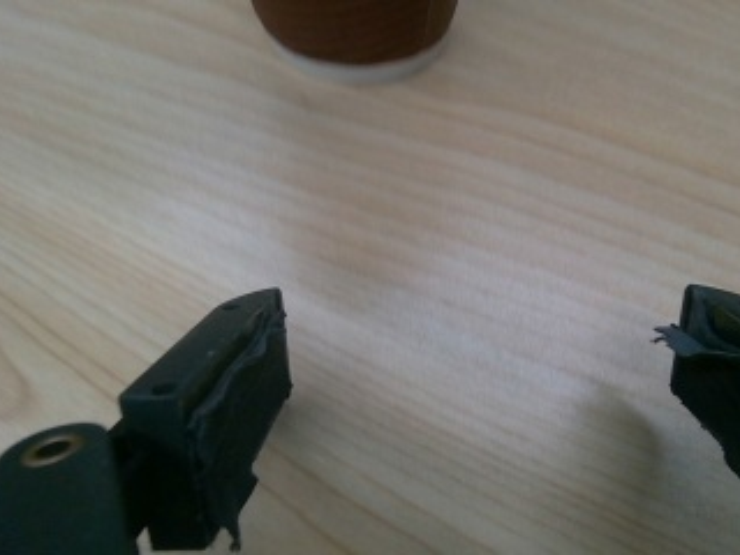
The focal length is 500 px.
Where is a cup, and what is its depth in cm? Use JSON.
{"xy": [366, 40], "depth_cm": 14.1}
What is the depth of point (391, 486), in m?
0.097
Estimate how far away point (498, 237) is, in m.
0.129
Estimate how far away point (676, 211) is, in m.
0.138
